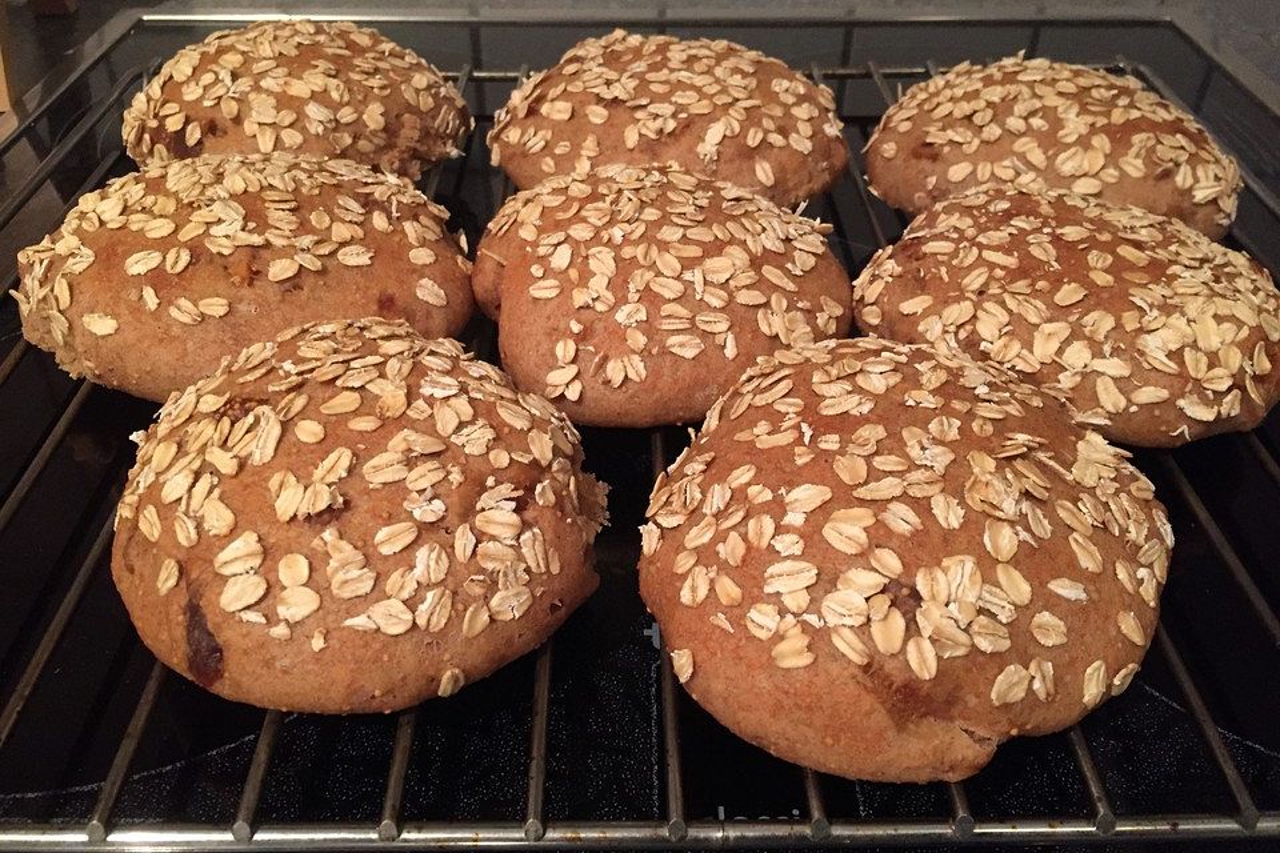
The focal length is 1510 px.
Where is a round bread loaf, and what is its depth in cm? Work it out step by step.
Pixel: (900, 563)
Opposite edges: (644, 543), (1160, 579)
Apparent span = √((1160 − 644)² + (579 − 543)²) = 517 px
True span ≈ 11.8 cm
Depth = focal length × true span ÷ apparent span = 1510 × 11.8 ÷ 517 = 34.5 cm
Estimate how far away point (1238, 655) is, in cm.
39.6
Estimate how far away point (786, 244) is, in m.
0.441
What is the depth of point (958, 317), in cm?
42.9
